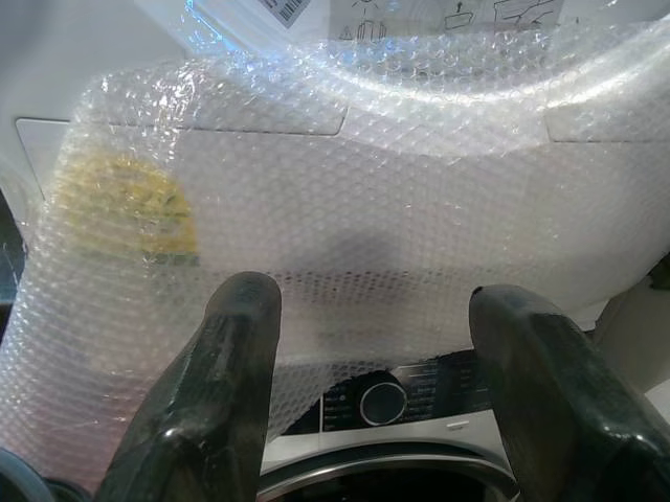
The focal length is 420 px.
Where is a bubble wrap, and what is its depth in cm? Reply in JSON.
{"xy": [392, 177], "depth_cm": 26.4}
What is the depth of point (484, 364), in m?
0.094
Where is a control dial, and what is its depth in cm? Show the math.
Position in the image: (382, 397)
Edges: (357, 398), (406, 398)
Apparent size = 406 - 357 = 49 px
Real size: about 5.2 cm
Depth = focal length * real size / apparent size = 420 * 5.2 / 49 = 44.6 cm
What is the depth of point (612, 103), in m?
0.275
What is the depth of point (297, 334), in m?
0.349
